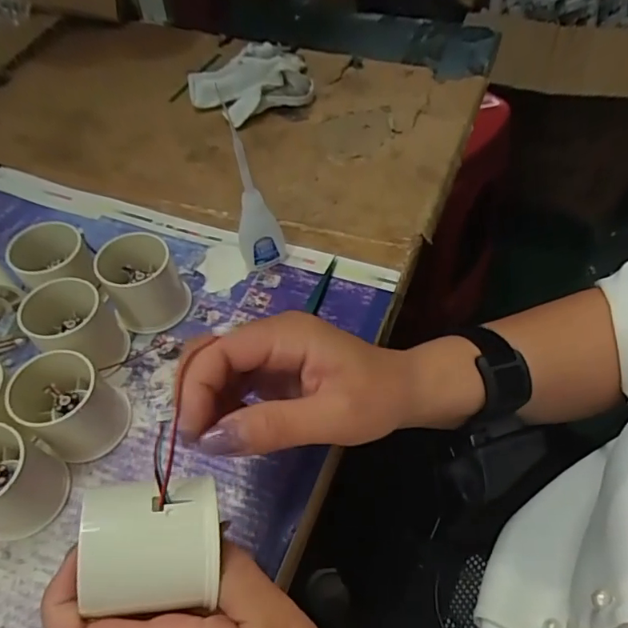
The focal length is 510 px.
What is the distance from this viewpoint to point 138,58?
661 mm

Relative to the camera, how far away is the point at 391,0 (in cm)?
119.1

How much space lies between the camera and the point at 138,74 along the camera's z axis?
2.020 ft

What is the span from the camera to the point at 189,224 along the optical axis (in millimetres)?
454

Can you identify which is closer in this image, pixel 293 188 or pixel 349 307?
pixel 349 307

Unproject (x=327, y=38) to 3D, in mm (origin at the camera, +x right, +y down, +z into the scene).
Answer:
(18, -344, 691)

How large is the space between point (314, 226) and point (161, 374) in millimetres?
178

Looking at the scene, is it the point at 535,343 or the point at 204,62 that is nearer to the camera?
the point at 535,343

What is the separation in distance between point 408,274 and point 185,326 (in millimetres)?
176

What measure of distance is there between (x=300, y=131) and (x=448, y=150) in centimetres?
14.8

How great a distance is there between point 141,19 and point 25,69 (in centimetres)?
17.6

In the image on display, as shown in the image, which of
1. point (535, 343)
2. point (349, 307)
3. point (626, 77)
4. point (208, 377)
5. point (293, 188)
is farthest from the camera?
point (626, 77)

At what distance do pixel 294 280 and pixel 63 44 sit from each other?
0.496m

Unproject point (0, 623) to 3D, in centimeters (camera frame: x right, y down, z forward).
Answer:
(-17.0, 16.7, 26.1)

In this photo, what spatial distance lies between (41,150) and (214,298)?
0.258m

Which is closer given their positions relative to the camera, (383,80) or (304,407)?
(304,407)

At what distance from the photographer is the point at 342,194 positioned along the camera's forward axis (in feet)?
1.532

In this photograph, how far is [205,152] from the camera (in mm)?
519

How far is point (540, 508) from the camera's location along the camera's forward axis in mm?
310

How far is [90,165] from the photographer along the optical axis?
510 mm

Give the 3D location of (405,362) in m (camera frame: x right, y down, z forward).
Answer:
(0.048, 0.026, 0.267)

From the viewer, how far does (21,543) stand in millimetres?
287

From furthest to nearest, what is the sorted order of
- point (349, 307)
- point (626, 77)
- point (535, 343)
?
point (626, 77) → point (349, 307) → point (535, 343)
